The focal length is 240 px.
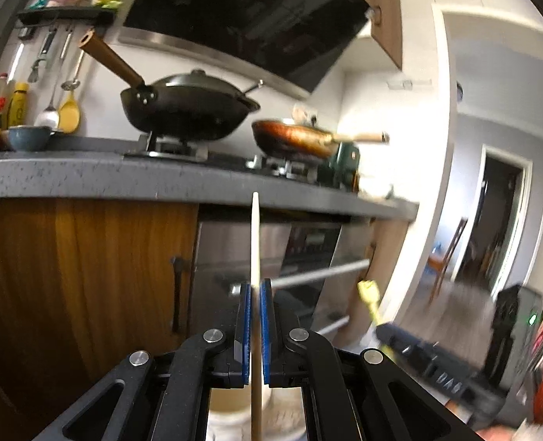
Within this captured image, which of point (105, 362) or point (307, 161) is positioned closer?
point (105, 362)

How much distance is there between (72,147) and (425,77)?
5.114 feet

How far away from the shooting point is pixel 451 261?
279.8cm

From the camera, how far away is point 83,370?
26.8 cm

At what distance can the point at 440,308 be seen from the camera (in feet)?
5.886

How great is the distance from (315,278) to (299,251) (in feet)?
0.238

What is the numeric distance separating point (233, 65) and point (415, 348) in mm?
999

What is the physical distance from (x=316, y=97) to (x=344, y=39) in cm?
39.8

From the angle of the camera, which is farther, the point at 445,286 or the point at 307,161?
the point at 445,286

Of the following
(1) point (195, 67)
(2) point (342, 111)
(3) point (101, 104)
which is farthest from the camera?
(2) point (342, 111)

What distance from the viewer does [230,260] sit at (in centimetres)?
41.6

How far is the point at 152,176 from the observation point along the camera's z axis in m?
0.264

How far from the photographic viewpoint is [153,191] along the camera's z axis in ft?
0.887

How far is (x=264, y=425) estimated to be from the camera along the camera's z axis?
16.1 cm

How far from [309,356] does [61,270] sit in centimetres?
34.2

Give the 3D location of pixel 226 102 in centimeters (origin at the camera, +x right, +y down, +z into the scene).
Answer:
(-9.5, -26.3, 48.1)

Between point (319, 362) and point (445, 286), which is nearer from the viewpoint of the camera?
point (319, 362)

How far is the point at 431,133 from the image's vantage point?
0.916 m

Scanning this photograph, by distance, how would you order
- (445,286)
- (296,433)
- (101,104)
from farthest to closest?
(445,286) → (101,104) → (296,433)

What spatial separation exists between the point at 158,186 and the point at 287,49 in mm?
874

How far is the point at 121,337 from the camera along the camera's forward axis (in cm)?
31.3

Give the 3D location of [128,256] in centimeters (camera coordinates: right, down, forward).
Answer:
(-20.3, 5.0, 29.5)

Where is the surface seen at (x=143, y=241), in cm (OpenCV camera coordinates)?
(-18.1, 2.9, 30.5)
